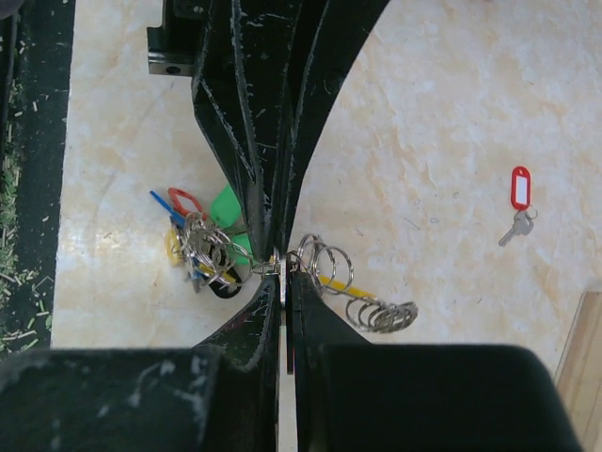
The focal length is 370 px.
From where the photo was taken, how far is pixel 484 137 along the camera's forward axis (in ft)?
1.254

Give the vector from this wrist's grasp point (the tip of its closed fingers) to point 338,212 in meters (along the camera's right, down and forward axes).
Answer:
(0.036, -0.035, 0.170)

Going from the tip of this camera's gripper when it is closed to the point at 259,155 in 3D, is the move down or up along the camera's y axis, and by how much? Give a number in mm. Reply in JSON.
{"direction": "up", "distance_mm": 47}

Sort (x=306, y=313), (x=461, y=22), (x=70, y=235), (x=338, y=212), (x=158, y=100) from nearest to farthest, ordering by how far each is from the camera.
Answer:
(x=306, y=313) < (x=70, y=235) < (x=158, y=100) < (x=338, y=212) < (x=461, y=22)

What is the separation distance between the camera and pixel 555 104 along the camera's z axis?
422 mm

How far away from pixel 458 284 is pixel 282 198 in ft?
0.871

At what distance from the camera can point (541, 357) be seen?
373 mm

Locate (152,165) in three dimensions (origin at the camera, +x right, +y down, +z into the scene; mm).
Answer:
(-111, -48, 275)

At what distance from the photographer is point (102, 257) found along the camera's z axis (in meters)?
0.258

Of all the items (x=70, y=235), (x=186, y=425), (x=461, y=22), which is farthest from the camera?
(x=461, y=22)

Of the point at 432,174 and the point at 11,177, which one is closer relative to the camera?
the point at 11,177

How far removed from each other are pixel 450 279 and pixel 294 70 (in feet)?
0.941

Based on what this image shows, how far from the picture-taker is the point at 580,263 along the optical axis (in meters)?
0.406

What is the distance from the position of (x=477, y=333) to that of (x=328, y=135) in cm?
23.5

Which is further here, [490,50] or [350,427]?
[490,50]

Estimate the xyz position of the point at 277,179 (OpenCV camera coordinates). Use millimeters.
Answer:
(-9, -19, 141)

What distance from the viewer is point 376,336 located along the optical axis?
0.317 m

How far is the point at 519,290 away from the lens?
1.228ft

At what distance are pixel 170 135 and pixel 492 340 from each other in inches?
13.64

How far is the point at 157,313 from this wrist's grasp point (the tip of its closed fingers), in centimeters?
15.8

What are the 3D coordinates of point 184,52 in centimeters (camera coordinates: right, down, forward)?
(-5.0, -7.6, 15.8)

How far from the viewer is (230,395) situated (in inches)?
1.40

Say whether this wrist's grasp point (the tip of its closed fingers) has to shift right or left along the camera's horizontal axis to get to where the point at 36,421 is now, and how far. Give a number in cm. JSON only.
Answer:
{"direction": "left", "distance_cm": 1.8}

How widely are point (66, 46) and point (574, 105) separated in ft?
1.730

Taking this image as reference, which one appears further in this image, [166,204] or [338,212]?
[338,212]

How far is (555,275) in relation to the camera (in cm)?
39.2

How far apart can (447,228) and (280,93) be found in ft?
0.910
